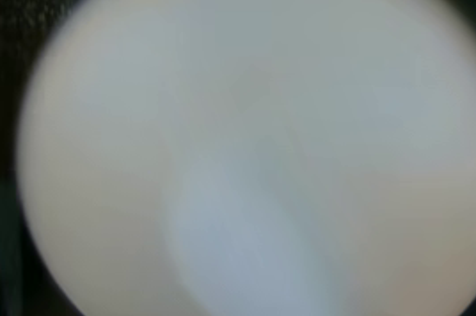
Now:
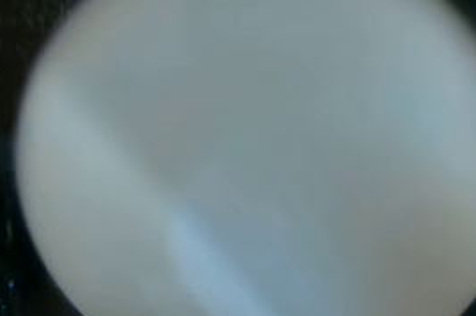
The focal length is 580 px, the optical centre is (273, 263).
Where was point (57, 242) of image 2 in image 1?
moved
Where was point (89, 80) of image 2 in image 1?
moved
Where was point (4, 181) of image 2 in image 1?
on the gripper
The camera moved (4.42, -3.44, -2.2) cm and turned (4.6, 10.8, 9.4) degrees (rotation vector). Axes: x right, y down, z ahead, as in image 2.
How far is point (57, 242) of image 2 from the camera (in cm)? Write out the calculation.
In image 1: it moved, so can't triangulate
Depth ≈ 6.8 cm
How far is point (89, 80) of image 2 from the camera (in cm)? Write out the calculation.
In image 1: it moved, so can't triangulate
Depth ≈ 6.0 cm
